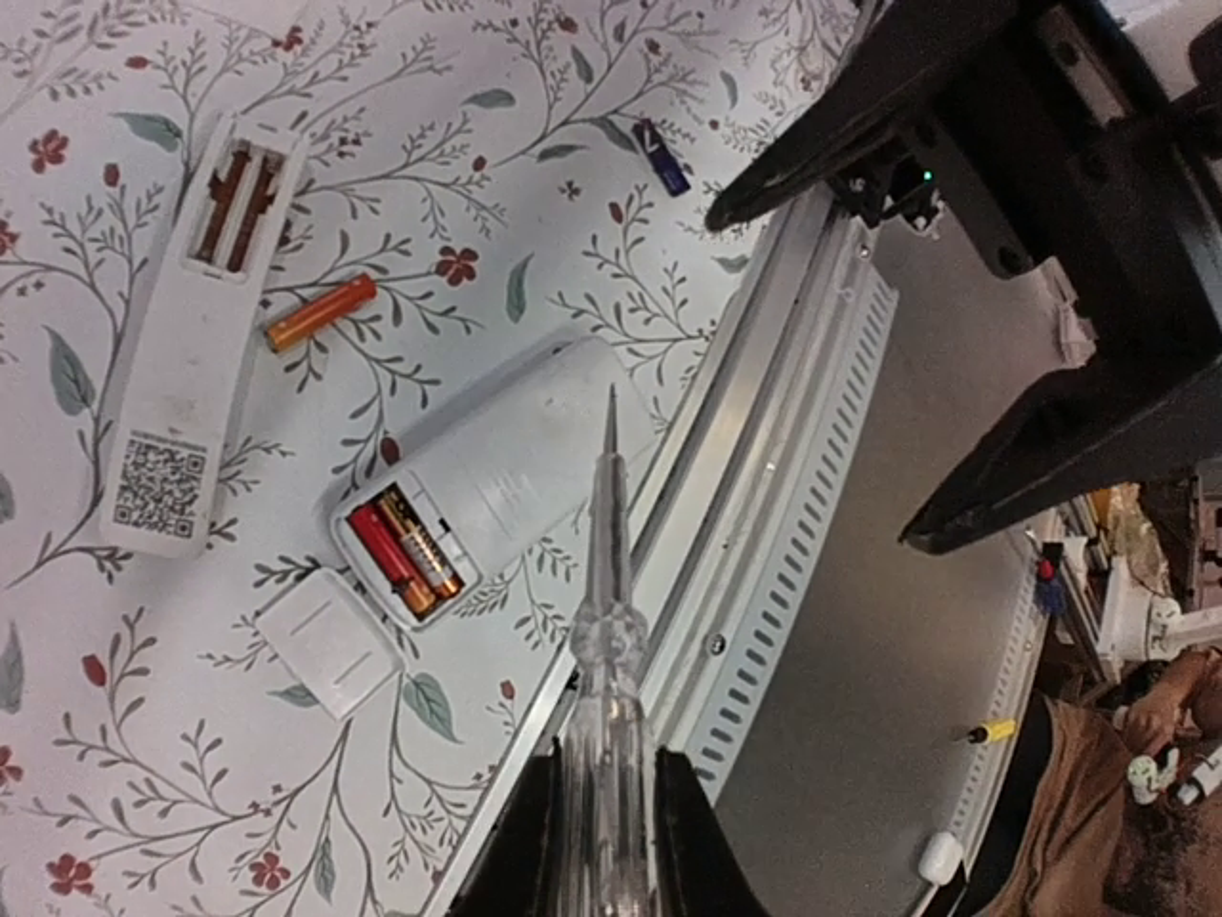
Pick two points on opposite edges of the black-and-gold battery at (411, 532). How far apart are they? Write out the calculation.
True size ≈ 4.4 cm
Edge pixels: (384, 493), (455, 595)
Apparent size = sqrt((455 - 384)^2 + (595 - 493)^2) = 124 px
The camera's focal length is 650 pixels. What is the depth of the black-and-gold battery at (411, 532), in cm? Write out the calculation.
Distance from the camera = focal length * true size / apparent size = 650 * 4.4 / 124 = 23.1 cm
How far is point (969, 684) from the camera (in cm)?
47.4
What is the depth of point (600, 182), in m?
0.289
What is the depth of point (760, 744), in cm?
32.1
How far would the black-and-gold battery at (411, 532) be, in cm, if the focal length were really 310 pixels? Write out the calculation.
Distance from the camera = focal length * true size / apparent size = 310 * 4.4 / 124 = 11.0 cm
